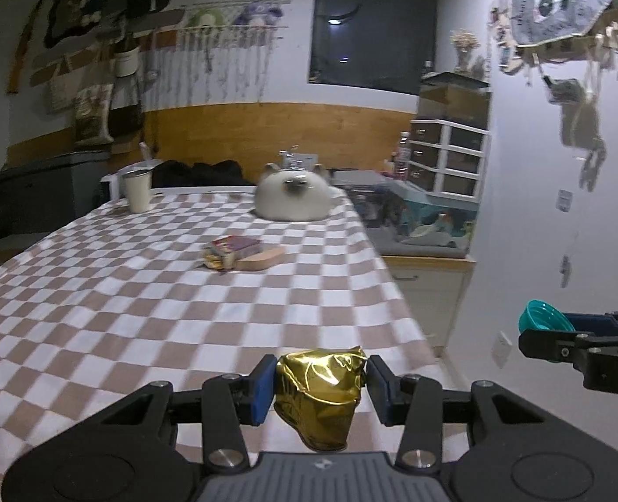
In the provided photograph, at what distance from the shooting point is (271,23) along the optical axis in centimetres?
139.0

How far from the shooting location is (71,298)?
35.7cm

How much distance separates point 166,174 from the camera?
136.1cm

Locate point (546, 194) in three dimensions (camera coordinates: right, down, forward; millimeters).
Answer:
(698, -188, 777)

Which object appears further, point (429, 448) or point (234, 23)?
point (234, 23)

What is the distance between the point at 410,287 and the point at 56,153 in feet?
7.089

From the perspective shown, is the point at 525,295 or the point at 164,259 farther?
the point at 525,295

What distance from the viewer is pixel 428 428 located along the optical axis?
0.067 metres

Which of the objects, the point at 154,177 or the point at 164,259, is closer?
the point at 164,259

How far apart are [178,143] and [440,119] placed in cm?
129.5

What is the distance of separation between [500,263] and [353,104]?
42.77 inches

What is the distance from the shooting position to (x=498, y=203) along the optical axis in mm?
1058

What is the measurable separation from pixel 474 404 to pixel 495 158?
1.252 metres

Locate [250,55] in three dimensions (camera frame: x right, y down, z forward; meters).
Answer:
(-0.308, -1.028, 1.473)

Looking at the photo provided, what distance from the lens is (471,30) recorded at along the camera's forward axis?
43.97 inches

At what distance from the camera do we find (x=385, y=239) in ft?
4.248

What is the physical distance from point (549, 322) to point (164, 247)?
559 mm

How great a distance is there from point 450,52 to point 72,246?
1.789 metres

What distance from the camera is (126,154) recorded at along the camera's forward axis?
1.581m

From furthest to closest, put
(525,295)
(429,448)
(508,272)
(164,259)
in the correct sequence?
(508,272), (525,295), (164,259), (429,448)

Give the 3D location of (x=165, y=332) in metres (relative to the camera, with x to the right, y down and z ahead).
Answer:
(-0.152, 0.082, 0.312)

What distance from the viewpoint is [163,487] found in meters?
0.044

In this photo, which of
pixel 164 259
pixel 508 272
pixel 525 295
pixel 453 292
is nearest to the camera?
pixel 164 259
